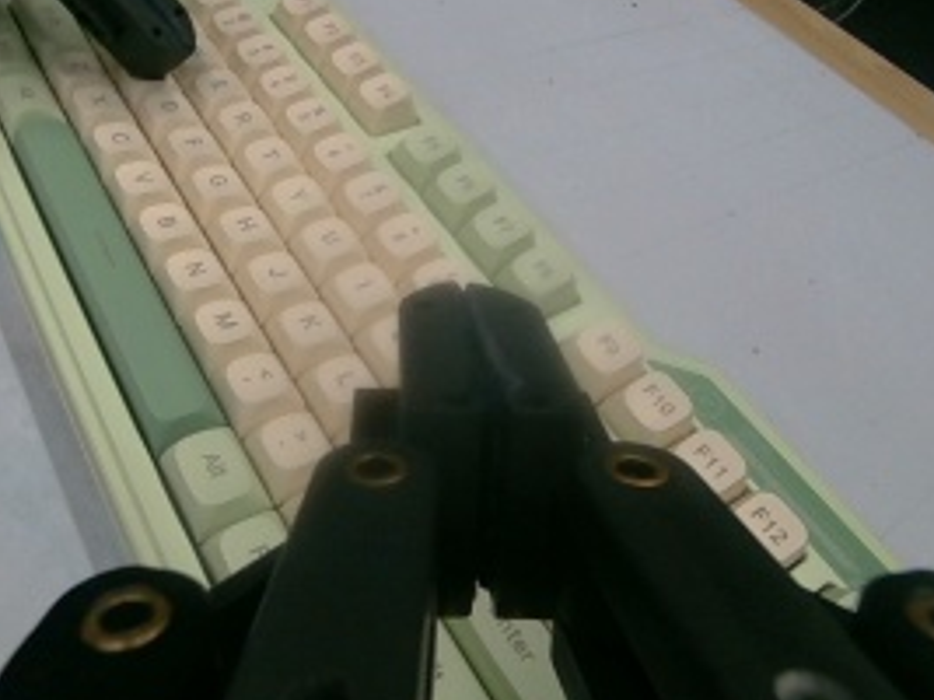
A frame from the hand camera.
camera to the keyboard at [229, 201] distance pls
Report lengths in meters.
Roughly 0.217 meters.
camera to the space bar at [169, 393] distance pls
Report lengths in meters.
Roughly 0.177 meters.
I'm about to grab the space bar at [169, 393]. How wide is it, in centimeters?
Roughly 1.6 centimeters.
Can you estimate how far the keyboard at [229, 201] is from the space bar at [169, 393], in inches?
Roughly 2.6 inches.
